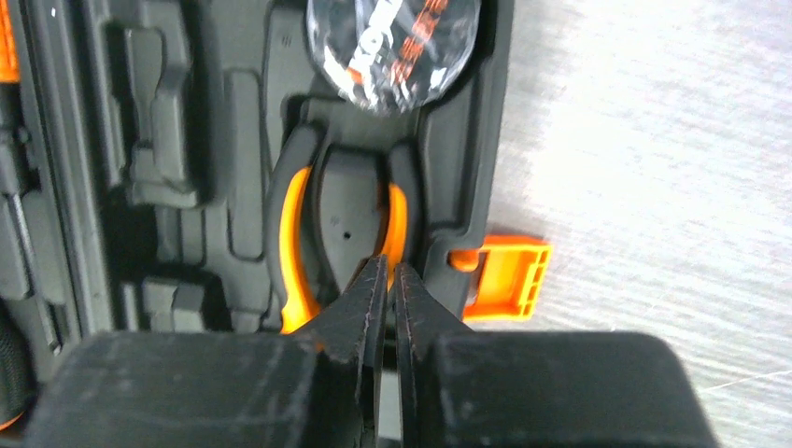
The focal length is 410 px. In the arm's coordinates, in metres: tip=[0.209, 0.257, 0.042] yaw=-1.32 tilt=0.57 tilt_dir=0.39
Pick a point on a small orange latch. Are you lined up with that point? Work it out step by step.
Small orange latch: at (516, 254)
Going straight down, the gripper lands at: (397, 243)
Gap right in the picture ≈ 0.051 m
Gap up in the picture ≈ -0.004 m
Picture right, in the arm's axes = (cos(yaw), sin(yaw)) = (cos(-1.32), sin(-1.32)) = (0.248, -0.969)
Picture up, in the arm's axes = (-sin(yaw), cos(yaw)) = (0.969, 0.248)
Move = gap right × picture right + gap up × picture up = 0.051 × (0.248, -0.969) + (-0.004) × (0.969, 0.248) = (0.009, -0.050) m
New position = tip + move = (0.209, 0.257) + (0.009, -0.050) = (0.218, 0.207) m
Length of the move = √(0.009² + (-0.050)²) = 0.051 m
Lined up (within 0.02 m)? 0.051 ≥ 0.02, so no
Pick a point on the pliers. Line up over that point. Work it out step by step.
Pliers: at (306, 148)
Going straight down, the gripper lands at: (397, 243)
Gap right in the picture ≈ -0.032 m
Gap up in the picture ≈ 0.042 m
Picture right, in the arm's axes = (cos(yaw), sin(yaw)) = (cos(-1.32), sin(-1.32)) = (0.248, -0.969)
Picture up, in the arm's axes = (-sin(yaw), cos(yaw)) = (0.969, 0.248)
Move = gap right × picture right + gap up × picture up = -0.032 × (0.248, -0.969) + 0.042 × (0.969, 0.248) = (0.033, 0.041) m
New position = tip + move = (0.209, 0.257) + (0.033, 0.041) = (0.242, 0.298) m
Length of the move = √(0.033² + 0.041²) = 0.053 m
Lined up before the move (within 0.02 m)? 0.053 ≥ 0.02, so no
